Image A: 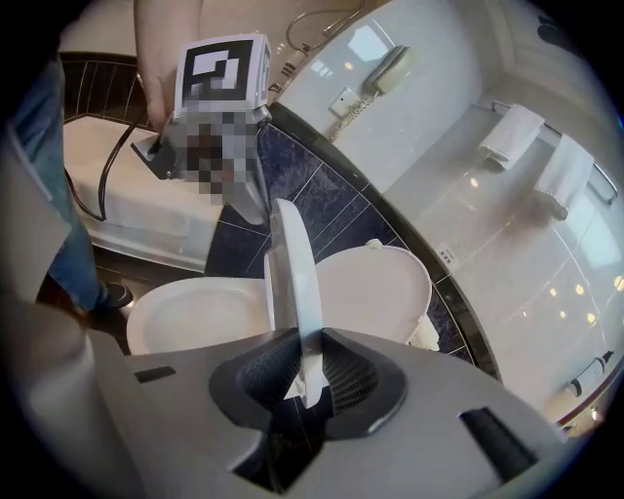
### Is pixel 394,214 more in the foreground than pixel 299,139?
Nope.

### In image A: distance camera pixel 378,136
About 0.429 m.

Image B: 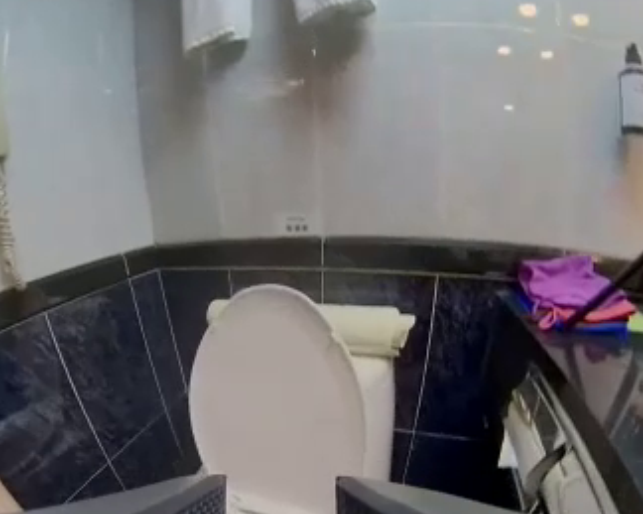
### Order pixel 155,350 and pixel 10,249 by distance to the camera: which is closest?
Pixel 10,249.

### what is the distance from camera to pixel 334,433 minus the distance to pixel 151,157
About -0.259 m.

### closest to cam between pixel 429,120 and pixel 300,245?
Pixel 429,120.

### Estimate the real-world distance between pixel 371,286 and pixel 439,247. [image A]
About 0.303 m.

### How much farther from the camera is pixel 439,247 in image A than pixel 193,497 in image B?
0.357 m.

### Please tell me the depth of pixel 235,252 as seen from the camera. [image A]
About 0.700 m.

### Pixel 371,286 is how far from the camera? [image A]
About 0.389 m.

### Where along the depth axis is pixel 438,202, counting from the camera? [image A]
About 0.444 m.

